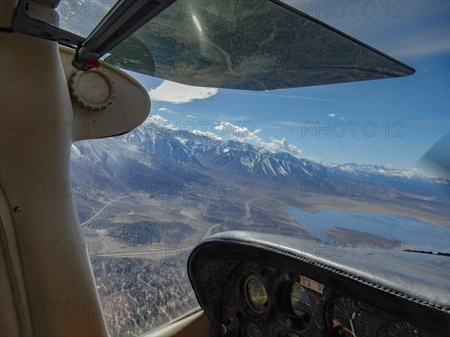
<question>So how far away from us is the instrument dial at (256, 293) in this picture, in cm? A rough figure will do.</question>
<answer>58 cm</answer>
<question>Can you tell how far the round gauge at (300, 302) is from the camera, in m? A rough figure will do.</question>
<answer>0.51 m</answer>
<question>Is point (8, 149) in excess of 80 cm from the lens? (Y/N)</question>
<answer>N</answer>
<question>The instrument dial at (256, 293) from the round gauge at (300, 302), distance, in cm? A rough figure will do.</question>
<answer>10 cm</answer>
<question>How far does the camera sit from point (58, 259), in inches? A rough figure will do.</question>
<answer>24 in</answer>
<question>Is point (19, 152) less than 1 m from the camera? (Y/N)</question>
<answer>Y</answer>
